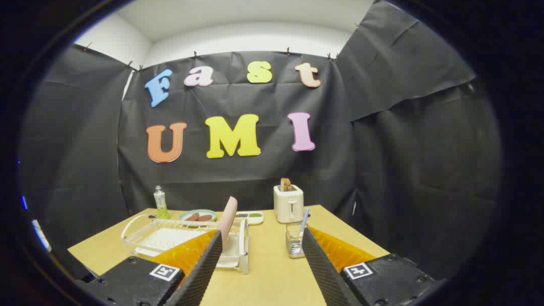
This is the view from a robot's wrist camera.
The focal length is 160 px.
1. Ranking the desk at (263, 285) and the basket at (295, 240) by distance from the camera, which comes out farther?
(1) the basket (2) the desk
1
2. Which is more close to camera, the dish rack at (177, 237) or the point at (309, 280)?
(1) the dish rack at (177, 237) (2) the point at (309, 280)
2
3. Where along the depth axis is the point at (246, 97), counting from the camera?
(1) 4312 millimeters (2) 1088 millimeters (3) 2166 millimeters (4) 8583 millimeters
2
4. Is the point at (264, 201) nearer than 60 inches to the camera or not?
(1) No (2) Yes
2
